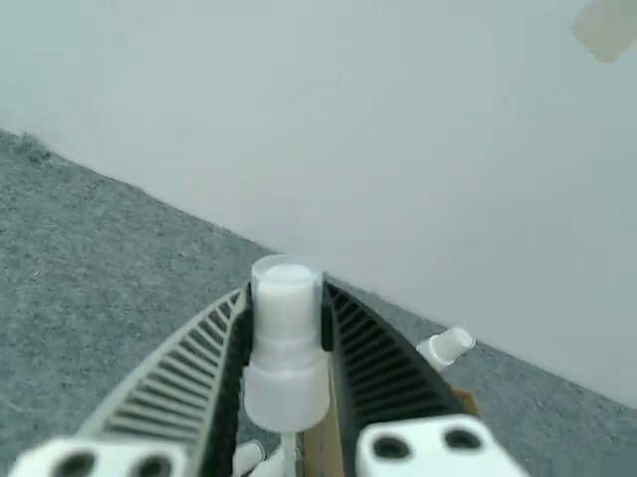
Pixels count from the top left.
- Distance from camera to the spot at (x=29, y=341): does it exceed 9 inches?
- yes
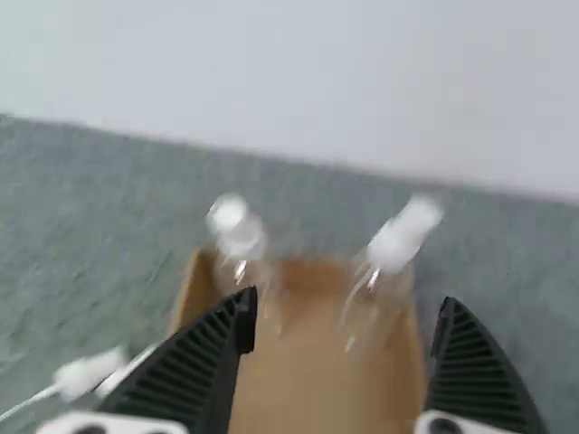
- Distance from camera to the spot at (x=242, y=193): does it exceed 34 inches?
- no
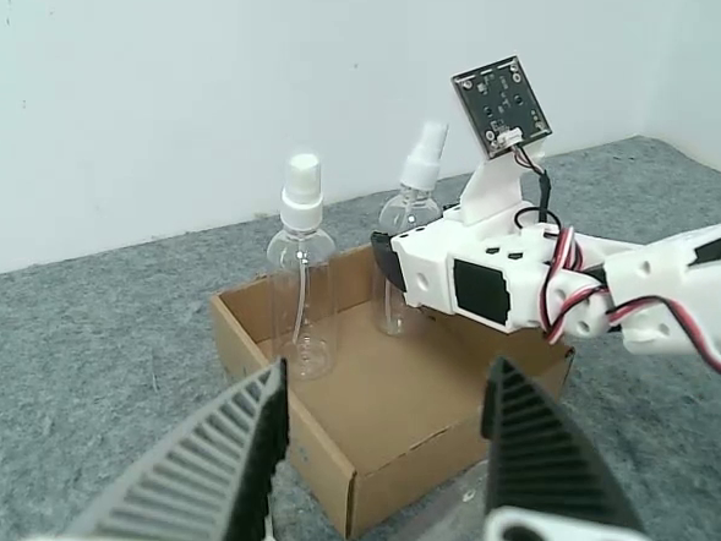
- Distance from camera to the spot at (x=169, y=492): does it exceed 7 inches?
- no
